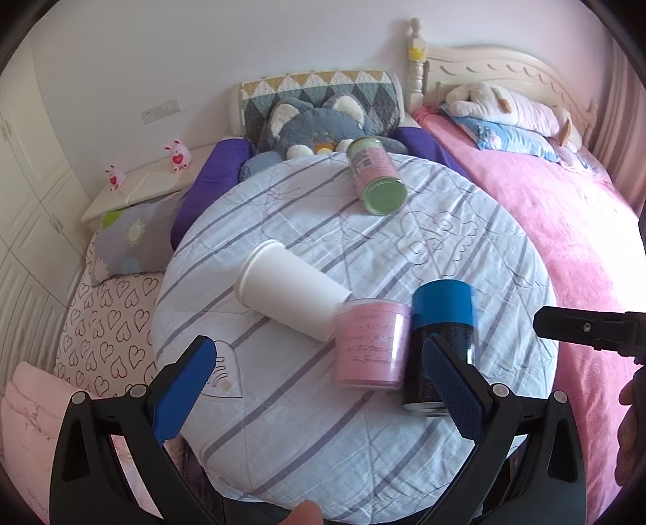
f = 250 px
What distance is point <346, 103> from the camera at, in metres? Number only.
0.818
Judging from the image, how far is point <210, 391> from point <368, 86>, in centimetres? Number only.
115.1
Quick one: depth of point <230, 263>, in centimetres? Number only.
31.0
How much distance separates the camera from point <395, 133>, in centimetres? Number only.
90.3
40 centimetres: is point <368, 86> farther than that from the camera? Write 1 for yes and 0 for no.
1
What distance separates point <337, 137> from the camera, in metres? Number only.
0.843
